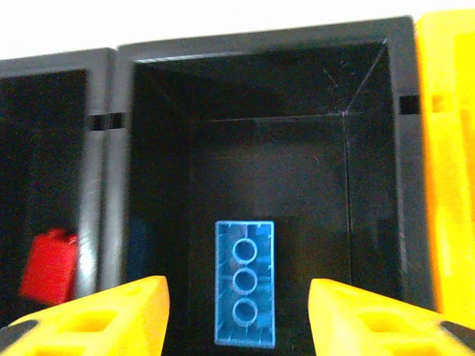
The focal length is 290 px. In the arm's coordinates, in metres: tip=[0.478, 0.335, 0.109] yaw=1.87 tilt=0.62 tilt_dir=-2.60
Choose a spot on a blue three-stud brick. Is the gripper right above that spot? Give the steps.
Blue three-stud brick: at (244, 293)
Going straight down, the gripper lands at: (260, 268)
Offset right in the picture ≈ -0.009 m
Offset up in the picture ≈ -0.013 m
Picture right, in the arm's axes = (cos(yaw), sin(yaw)) = (cos(1.87), sin(1.87)) = (-0.295, 0.956)
Picture up, in the arm's axes = (-sin(yaw), cos(yaw)) = (-0.956, -0.295)
Move = offset right × picture right + offset up × picture up = -0.009 × (-0.295, 0.956) + (-0.013) × (-0.956, -0.295) = (0.015, -0.005) m
Target = tip + move = (0.478, 0.335) + (0.015, -0.005) = (0.493, 0.330) m
Length of the move = √(0.015² + (-0.005)²) = 0.016 m
Lined up (within 0.02 m)? 0.016 < 0.02, so yes
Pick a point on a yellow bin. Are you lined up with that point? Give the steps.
Yellow bin: at (445, 163)
Going straight down, the gripper lands at: (260, 268)
Offset right in the picture ≈ 0.068 m
Offset up in the picture ≈ 0.042 m
Picture right, in the arm's axes = (cos(yaw), sin(yaw)) = (cos(1.87), sin(1.87)) = (-0.295, 0.956)
Picture up, in the arm's axes = (-sin(yaw), cos(yaw)) = (-0.956, -0.295)
Move = offset right × picture right + offset up × picture up = 0.068 × (-0.295, 0.956) + 0.042 × (-0.956, -0.295) = (-0.060, 0.053) m
Target = tip + move = (0.478, 0.335) + (-0.060, 0.053) = (0.418, 0.388) m
Length of the move = √((-0.060)² + 0.053²) = 0.080 m
Lined up (within 0.02 m)? 0.080 ≥ 0.02, so no
